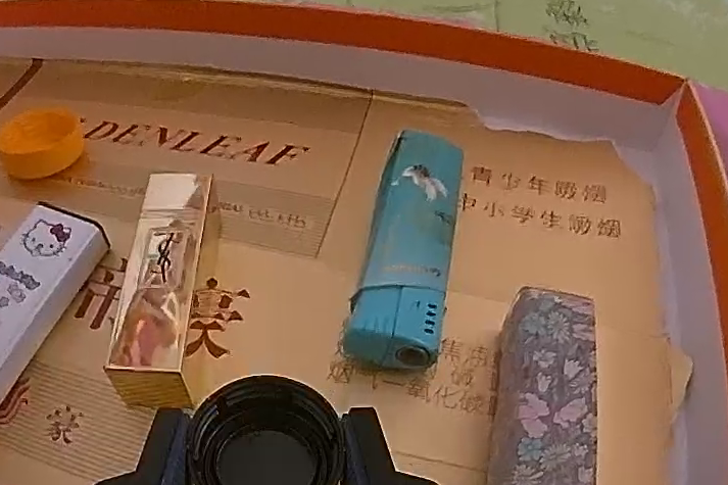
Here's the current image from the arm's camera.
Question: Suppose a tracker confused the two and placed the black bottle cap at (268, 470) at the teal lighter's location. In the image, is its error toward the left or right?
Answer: right

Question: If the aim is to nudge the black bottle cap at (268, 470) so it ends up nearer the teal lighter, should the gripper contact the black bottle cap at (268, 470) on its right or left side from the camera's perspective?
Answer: left

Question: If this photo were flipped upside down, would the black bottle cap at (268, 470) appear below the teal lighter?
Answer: no

